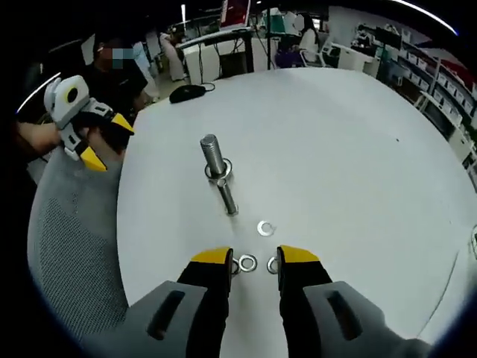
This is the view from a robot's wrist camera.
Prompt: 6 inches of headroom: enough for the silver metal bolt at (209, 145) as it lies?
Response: Yes

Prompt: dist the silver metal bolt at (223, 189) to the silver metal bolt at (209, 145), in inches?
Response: Approx. 2.1 inches

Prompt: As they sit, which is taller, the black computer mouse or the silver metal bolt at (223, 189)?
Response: The silver metal bolt

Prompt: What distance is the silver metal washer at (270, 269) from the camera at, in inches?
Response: Approx. 5.6 inches

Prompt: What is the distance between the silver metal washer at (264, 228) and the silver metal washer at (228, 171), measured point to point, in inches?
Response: Approx. 3.2 inches

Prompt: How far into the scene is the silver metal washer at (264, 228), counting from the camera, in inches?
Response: Approx. 6.7 inches

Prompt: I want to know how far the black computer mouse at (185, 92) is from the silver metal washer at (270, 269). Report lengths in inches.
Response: Approx. 17.9 inches

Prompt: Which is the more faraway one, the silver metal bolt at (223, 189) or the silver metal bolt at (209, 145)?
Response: The silver metal bolt at (209, 145)

